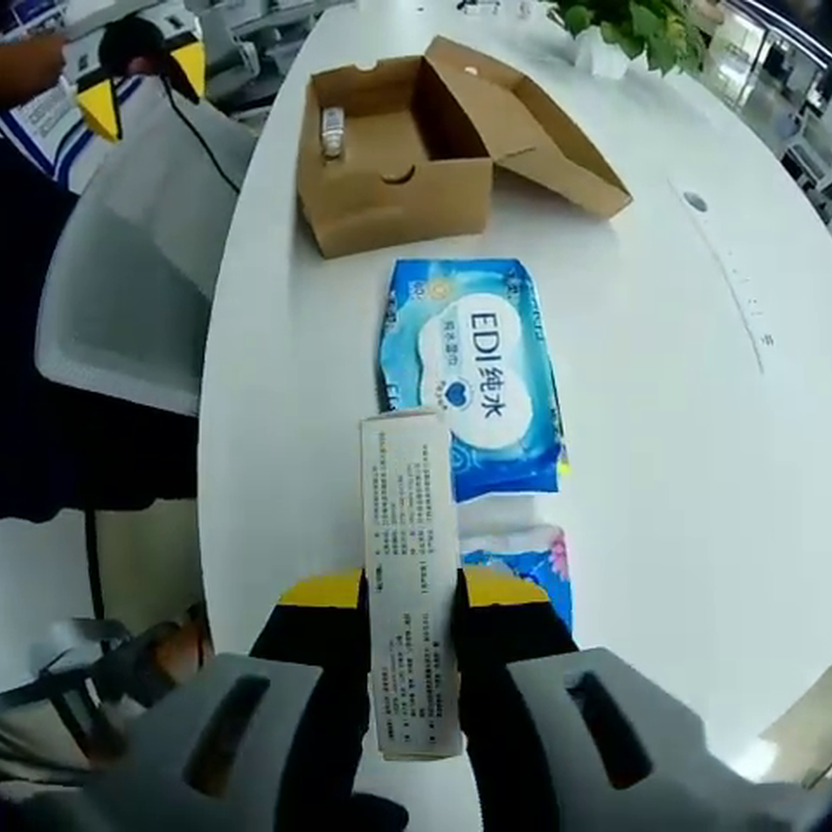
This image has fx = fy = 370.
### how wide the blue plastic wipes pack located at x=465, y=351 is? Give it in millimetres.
113 mm.

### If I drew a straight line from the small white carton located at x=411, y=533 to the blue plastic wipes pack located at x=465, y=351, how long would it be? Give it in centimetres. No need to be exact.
16 cm.

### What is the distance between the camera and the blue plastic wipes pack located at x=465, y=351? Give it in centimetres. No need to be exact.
24 cm.

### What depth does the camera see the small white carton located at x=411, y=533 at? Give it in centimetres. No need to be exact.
11 cm.

